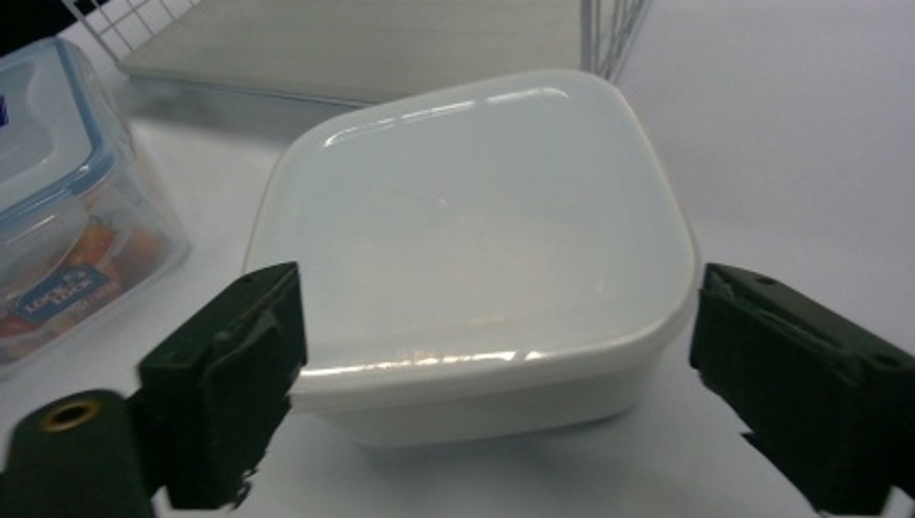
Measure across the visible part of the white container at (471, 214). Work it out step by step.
Real size ~ 12.4 cm
Edge pixels: (434, 92), (509, 432)
Apparent size = sqrt((509 - 434)**2 + (432 - 92)**2) = 348 px
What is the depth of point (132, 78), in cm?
39.0
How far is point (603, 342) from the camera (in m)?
0.103
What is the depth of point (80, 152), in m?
0.204
